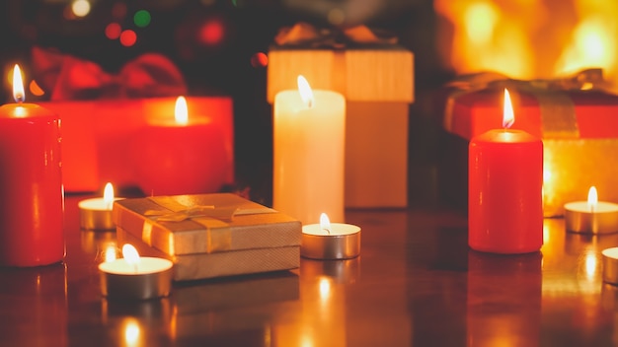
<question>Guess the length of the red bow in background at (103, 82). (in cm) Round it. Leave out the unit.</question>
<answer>13</answer>
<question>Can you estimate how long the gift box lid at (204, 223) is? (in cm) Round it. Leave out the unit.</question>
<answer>12</answer>
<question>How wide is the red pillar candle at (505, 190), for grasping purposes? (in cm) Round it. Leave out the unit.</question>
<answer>5</answer>
